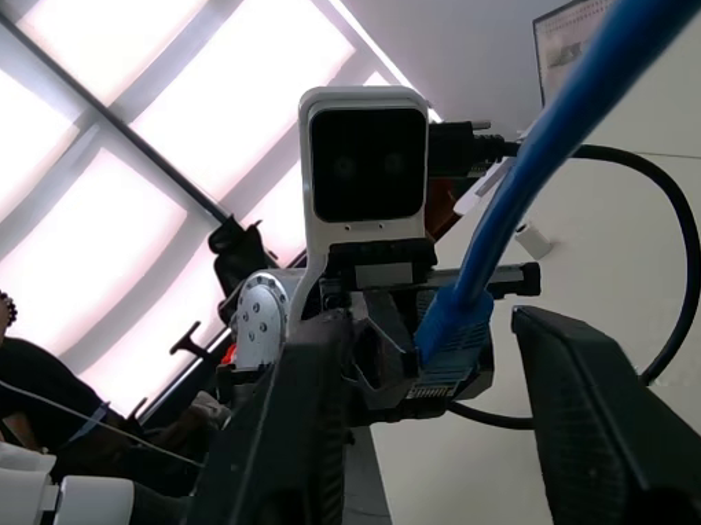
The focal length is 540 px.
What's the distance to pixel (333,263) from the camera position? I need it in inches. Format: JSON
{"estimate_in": 7.5}
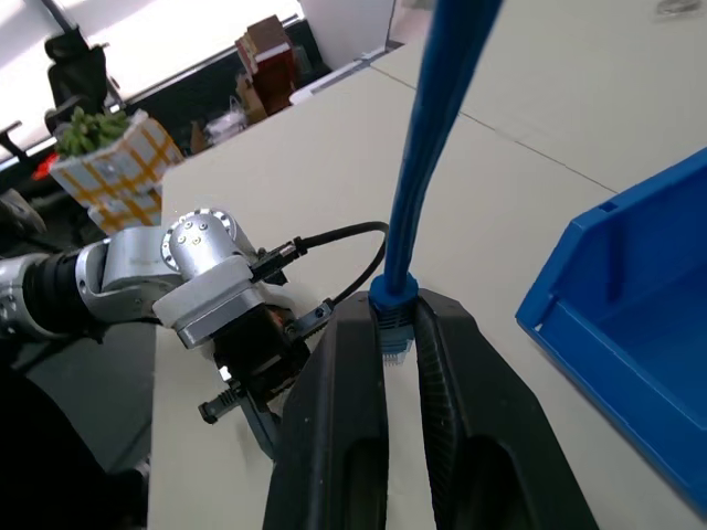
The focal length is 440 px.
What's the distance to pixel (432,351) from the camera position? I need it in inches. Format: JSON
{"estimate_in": 3.0}
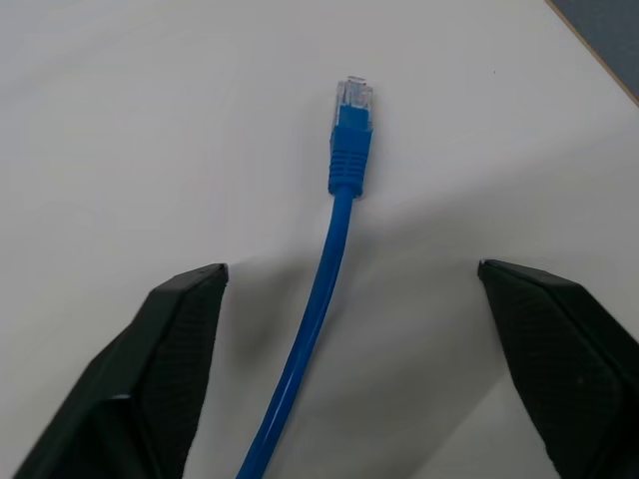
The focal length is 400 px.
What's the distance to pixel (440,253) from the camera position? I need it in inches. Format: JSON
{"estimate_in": 4.1}
